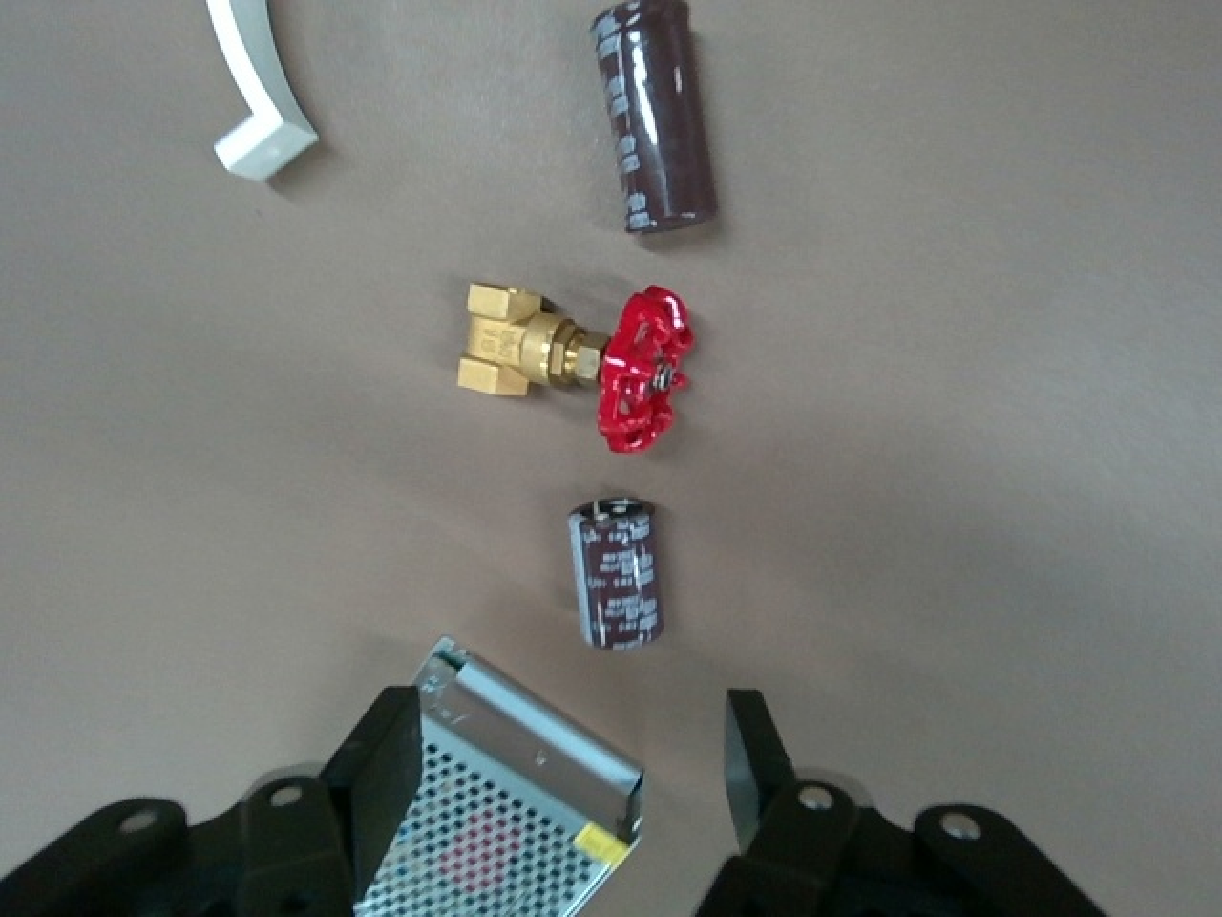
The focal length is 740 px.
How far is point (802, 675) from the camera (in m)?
0.281
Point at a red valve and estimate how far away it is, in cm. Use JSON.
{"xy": [652, 339], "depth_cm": 21.6}
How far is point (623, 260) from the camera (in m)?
0.251
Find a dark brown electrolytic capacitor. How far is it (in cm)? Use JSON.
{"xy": [646, 56], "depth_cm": 20.9}
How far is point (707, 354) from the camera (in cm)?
25.5
